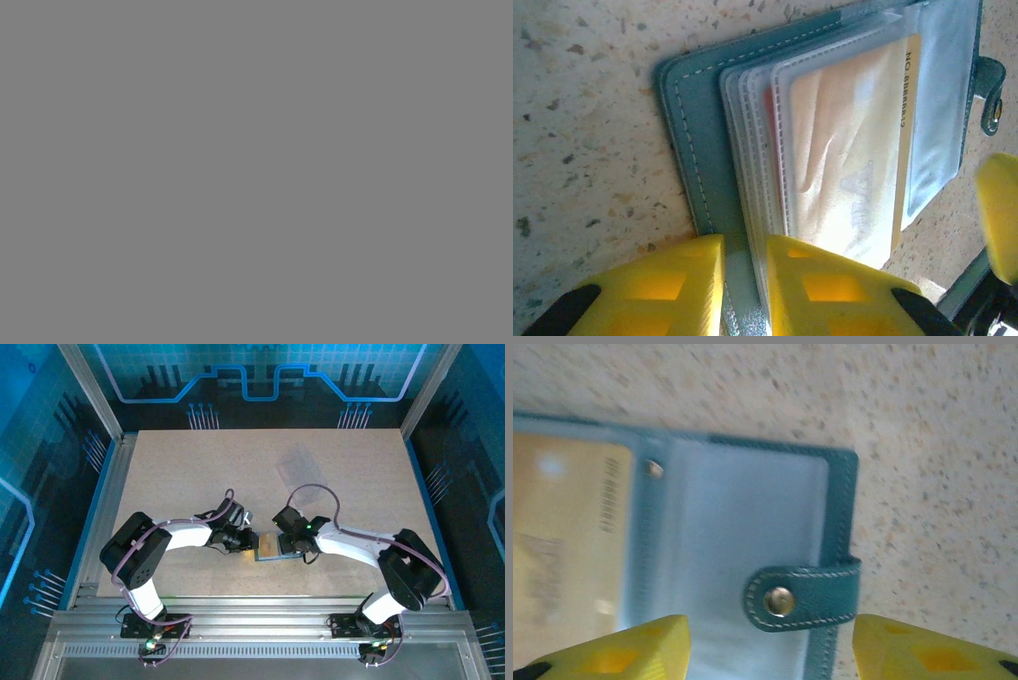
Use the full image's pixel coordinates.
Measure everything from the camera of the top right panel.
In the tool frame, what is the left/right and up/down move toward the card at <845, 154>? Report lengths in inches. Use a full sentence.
The in-plane displacement between the gripper axis and the card at <845, 154> amounts to 1.1 inches right and 0.9 inches up.
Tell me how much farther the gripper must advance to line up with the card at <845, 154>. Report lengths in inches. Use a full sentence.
The remaining forward travel before the fingers are even with the card at <845, 154> is 0.5 inches.
